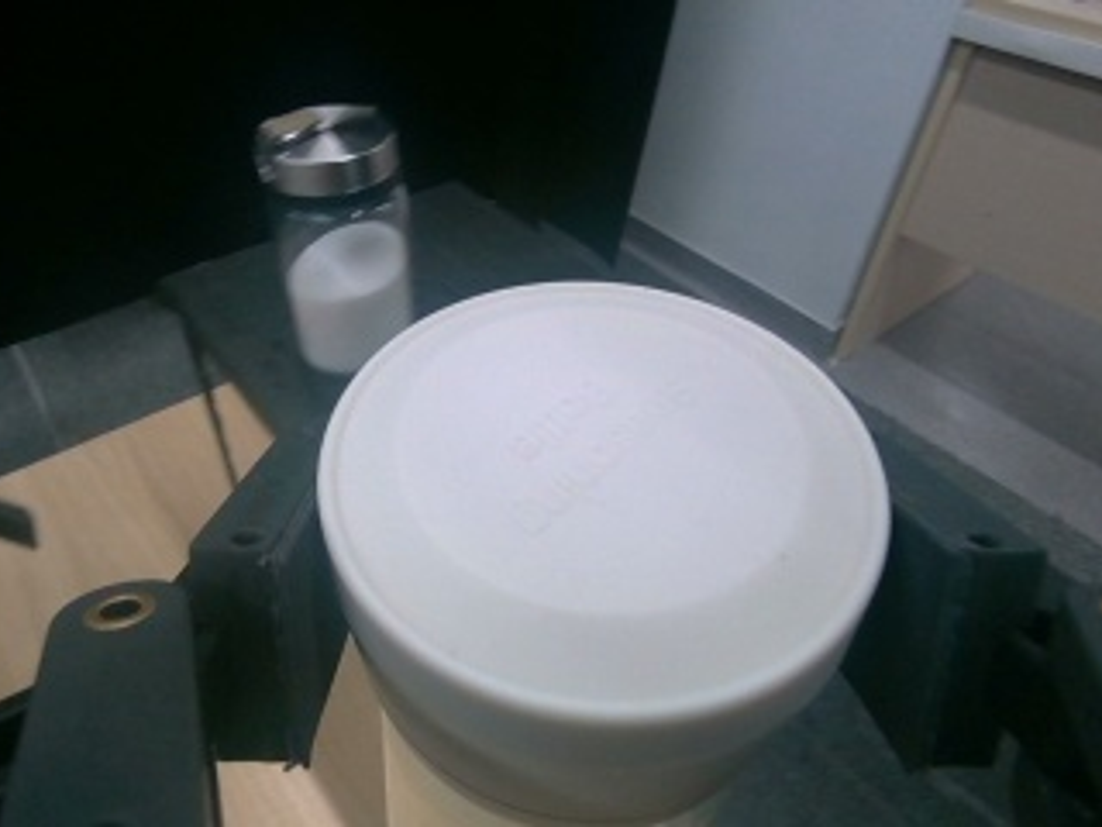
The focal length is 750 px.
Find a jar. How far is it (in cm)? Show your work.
Position in the image: (604, 553)
Endpoints: (328, 554), (886, 554)
Span in the image = 886 - 328 = 558 px
Real span ≈ 5.6 cm
Distance = focal length × real span / span in the image = 750 × 5.6 / 558 = 7.5 cm
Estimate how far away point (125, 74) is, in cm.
77.1
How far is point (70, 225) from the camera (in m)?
0.807
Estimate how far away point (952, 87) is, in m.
1.346
